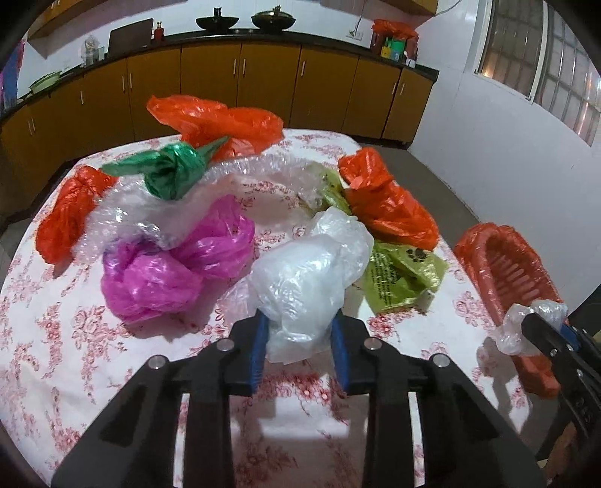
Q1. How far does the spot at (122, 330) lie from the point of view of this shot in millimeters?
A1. 117 millimetres

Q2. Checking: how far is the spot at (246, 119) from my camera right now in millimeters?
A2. 152 millimetres

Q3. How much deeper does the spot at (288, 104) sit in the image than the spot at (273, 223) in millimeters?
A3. 1158 millimetres

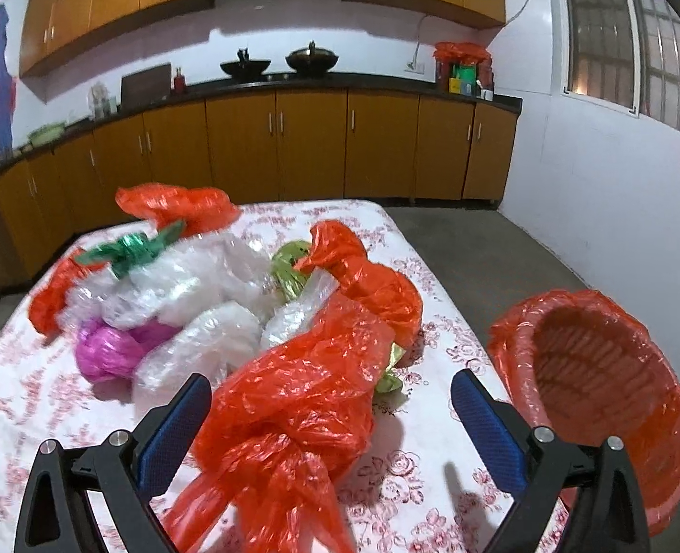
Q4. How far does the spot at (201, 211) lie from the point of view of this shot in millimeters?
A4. 212 millimetres

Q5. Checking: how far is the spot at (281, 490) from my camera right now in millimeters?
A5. 94 millimetres

